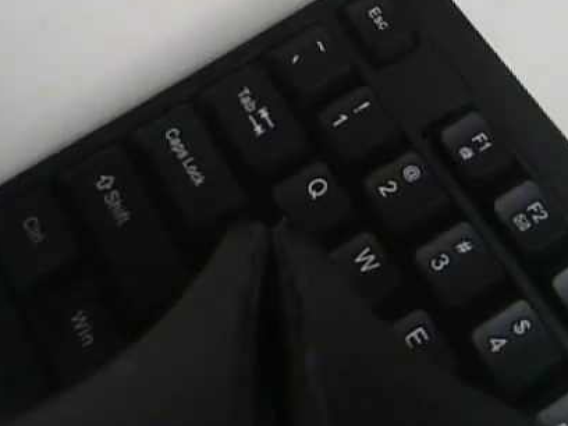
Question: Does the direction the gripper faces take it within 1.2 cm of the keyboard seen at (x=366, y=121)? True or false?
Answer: False.

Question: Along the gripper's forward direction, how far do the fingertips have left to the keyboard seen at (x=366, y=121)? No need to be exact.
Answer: Approx. 2 in.

